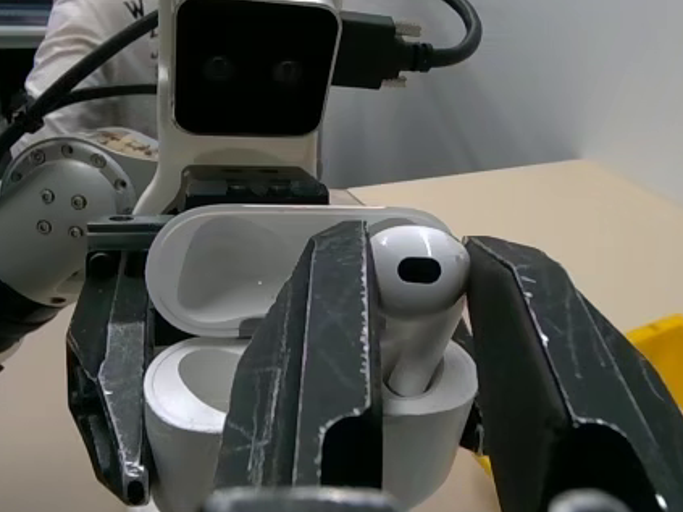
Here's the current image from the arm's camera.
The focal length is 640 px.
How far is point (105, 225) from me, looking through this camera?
148 millimeters
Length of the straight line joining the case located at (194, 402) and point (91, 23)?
942 millimeters
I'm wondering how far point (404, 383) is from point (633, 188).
772 millimeters
